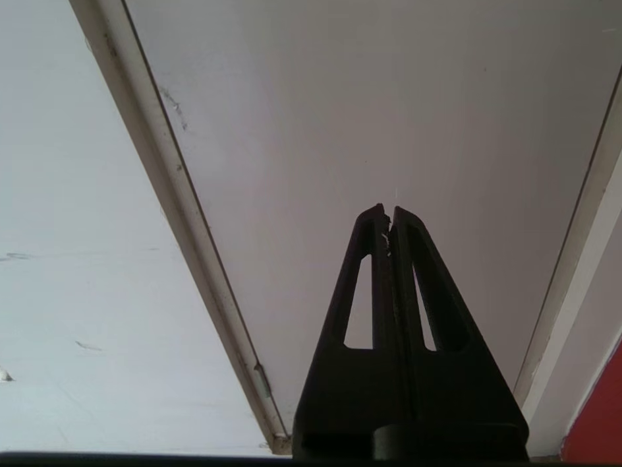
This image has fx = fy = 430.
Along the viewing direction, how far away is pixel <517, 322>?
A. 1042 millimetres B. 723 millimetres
B
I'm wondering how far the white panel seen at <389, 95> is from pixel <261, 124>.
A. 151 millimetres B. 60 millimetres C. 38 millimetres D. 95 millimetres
A
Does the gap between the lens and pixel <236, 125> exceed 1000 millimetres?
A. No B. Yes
A
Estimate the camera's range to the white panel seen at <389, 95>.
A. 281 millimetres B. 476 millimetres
B
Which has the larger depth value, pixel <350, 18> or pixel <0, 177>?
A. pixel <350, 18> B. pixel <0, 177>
B
